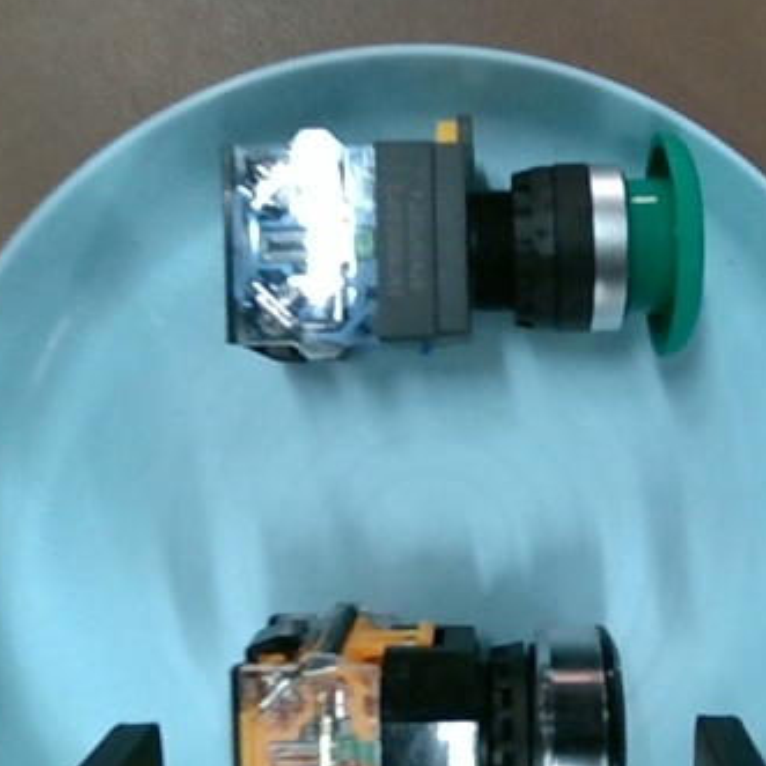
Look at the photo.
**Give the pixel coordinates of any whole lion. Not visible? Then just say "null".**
null

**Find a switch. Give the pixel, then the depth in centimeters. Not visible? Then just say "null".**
415,755, 15.0cm

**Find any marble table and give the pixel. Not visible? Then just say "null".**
null

